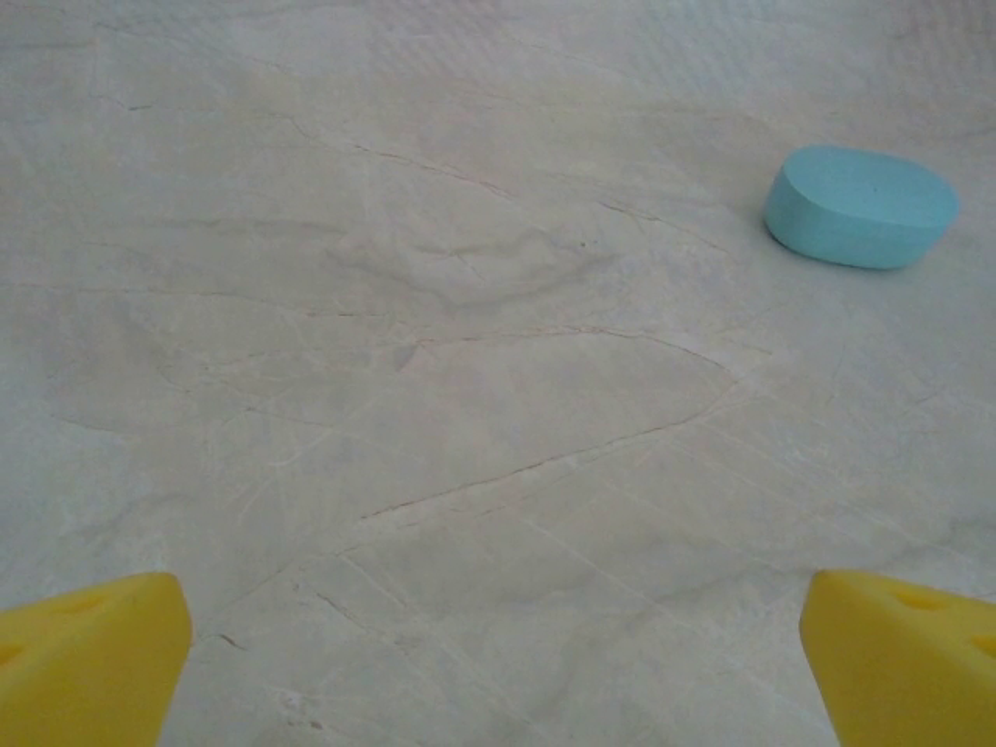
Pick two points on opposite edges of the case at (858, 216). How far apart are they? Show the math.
True size ≈ 4.3 cm
Opposite edges: (847, 264), (875, 152)
Size in pixels = √((875 - 847)² + (264 - 152)²) = 115 px
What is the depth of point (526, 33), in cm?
31.4
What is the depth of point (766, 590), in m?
0.151
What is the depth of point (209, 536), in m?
0.152
